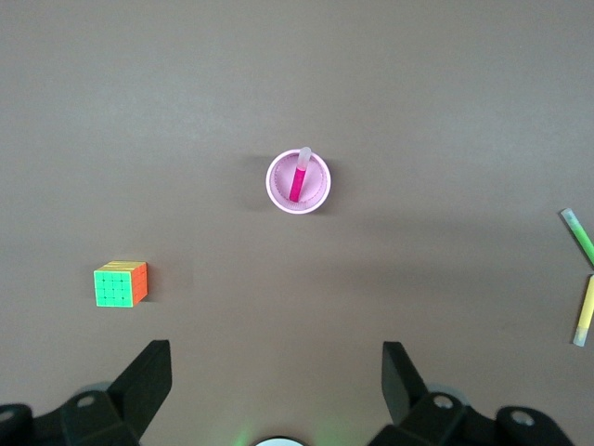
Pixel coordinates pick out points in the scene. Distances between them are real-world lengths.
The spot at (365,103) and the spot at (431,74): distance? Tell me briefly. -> Just about 11.3 centimeters.
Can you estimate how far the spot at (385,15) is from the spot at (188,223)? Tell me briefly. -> roughly 46.0 centimeters
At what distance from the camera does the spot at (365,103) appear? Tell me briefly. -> It's 57.8 centimeters away.
